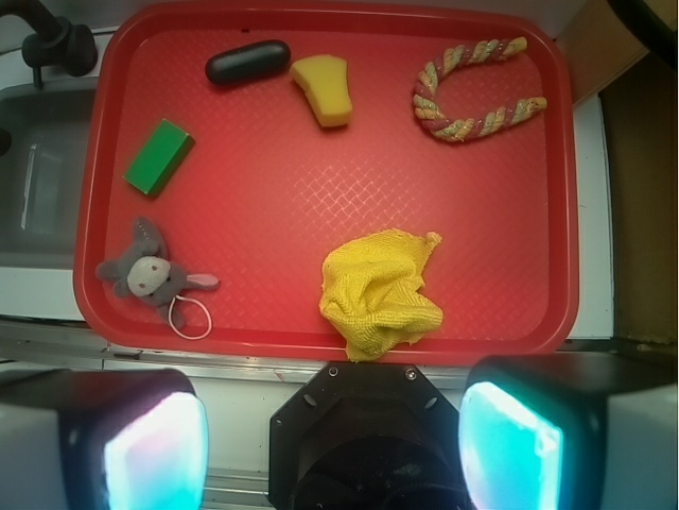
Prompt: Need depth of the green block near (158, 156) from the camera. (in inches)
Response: That's 11.4 inches.

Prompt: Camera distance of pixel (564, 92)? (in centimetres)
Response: Maybe 28.4 centimetres.

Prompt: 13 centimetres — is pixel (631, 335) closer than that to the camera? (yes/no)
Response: No

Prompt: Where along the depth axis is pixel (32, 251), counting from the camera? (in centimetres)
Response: About 30.1 centimetres from the camera.

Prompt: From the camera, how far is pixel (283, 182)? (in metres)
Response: Somewhere near 0.297 metres.

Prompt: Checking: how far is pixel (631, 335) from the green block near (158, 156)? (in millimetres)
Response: It comes to 427 millimetres.

